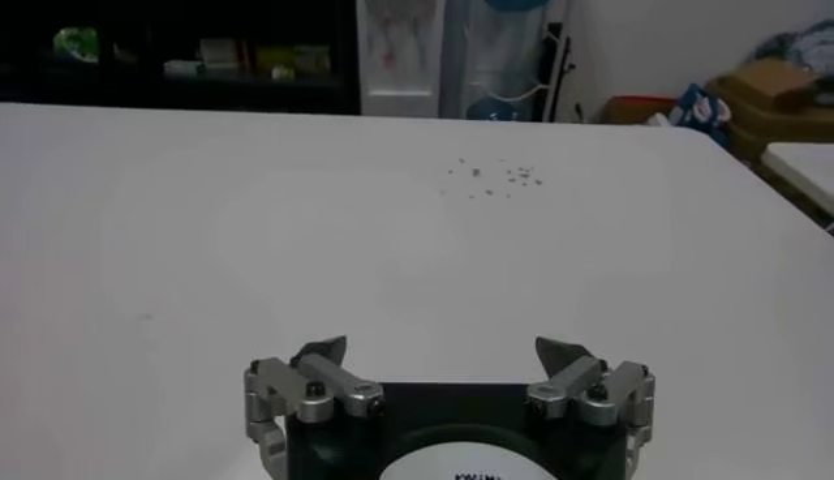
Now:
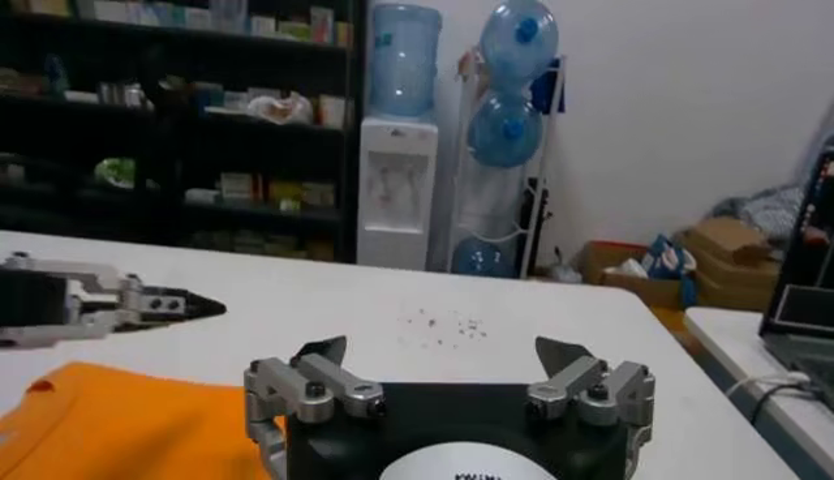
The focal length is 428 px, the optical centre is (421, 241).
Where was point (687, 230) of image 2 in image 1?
[722, 77]
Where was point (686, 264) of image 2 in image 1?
[719, 115]
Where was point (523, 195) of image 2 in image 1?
[542, 45]
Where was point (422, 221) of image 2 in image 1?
[431, 80]
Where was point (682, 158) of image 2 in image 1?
out of view
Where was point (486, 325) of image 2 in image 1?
[539, 172]
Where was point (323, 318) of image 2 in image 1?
[349, 175]
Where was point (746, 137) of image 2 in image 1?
out of view
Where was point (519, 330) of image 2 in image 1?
[577, 176]
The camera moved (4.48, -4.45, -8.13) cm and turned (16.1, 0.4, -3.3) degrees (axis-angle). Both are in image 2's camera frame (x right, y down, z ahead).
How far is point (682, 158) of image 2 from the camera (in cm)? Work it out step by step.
In image 1: out of view, so can't triangulate
Depth ~ 204.3 cm
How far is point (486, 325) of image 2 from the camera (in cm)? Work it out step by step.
In image 1: (539, 172)
Lens distortion: small
Corrected for the turn = (539, 172) rotated by (-16.1, -0.4, 3.3) degrees = (536, 300)
Parallax in x = 536 - 486 = 50 px
Pixels from centre = 536 - 421 = 115 px
Depth = (focal length * move right - pixels from centre * move ahead) / parallax = (428 * 4.48 - 115 * (-8.13)) / 50 = (1917.44 - (-934.95)) / 50 = 2852.39 / 50 = 57.0 cm
